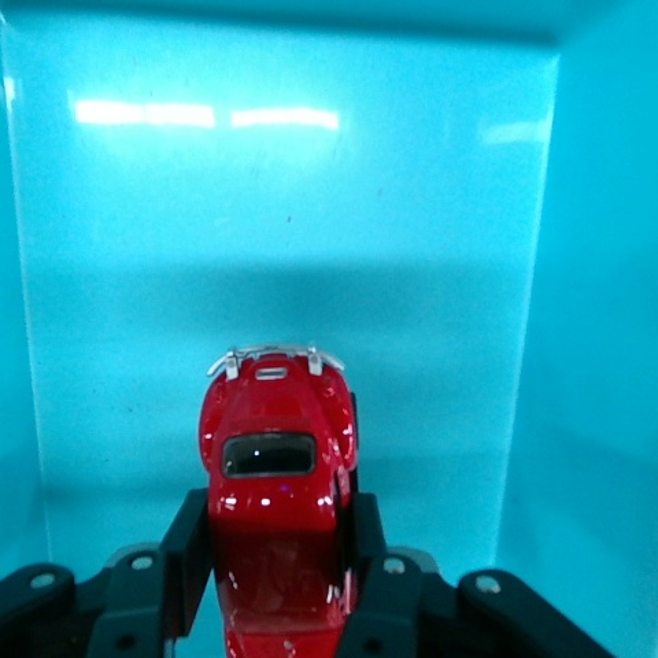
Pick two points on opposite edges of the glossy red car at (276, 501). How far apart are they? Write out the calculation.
Actual size ≈ 3.7 cm
Edges: (209, 501), (348, 501)
Size in pixels = 348 - 209 = 139 px
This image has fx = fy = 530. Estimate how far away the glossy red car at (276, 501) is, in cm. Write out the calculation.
Depth = focal length * actual size / size in pixels = 530 * 3.7 / 139 = 14.1 cm
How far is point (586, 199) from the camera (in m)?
0.199
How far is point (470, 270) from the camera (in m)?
0.233
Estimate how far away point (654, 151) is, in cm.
16.6
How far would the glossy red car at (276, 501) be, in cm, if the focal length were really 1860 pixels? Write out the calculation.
Depth = focal length * actual size / size in pixels = 1860 * 3.7 / 139 = 49.5 cm
